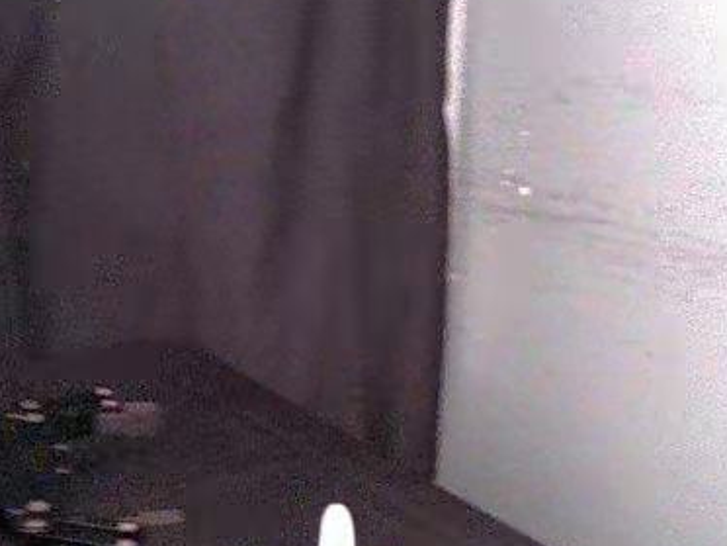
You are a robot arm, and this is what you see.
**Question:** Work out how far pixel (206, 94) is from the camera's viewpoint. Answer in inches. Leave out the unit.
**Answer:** 32.6

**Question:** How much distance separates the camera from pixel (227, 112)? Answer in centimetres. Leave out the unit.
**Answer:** 84.3

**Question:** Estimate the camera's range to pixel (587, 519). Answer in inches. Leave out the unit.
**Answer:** 34.0

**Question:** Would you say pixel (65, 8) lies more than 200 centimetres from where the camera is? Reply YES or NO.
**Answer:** NO

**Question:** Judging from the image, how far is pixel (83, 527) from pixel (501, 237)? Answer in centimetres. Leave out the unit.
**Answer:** 64.3

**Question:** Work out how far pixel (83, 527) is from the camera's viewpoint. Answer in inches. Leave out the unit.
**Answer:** 13.5

